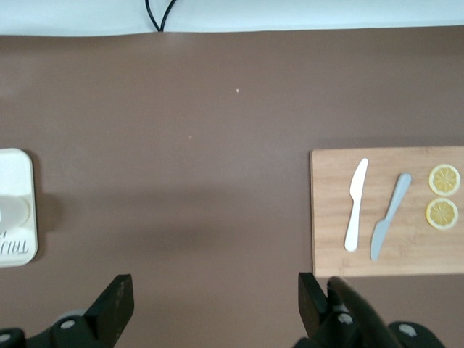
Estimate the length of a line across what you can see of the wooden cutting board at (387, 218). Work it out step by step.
Actual size ≈ 23.7 cm
Edge pixels: (386, 148), (389, 274)
Apparent size = √((389 - 386)² + (274 - 148)²) = 126 px
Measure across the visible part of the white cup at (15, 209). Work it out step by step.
Actual size ≈ 5.5 cm
Edge pixels: (15, 196), (15, 227)
Apparent size = 227 - 196 = 31 px
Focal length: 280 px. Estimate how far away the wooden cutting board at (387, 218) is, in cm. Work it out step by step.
Distance from the camera = focal length × actual size / apparent size = 280 × 23.7 / 126 = 52.7 cm
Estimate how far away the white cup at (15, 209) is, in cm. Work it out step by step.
Distance from the camera = focal length × actual size / apparent size = 280 × 5.5 / 31 = 49.7 cm
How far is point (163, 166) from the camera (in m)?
0.535
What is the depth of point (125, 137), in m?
0.536
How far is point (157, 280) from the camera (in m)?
0.533
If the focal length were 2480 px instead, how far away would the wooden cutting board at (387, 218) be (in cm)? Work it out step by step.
Distance from the camera = focal length × actual size / apparent size = 2480 × 23.7 / 126 = 466.5 cm
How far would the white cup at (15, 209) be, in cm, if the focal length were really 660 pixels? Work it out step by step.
Distance from the camera = focal length × actual size / apparent size = 660 × 5.5 / 31 = 117.1 cm
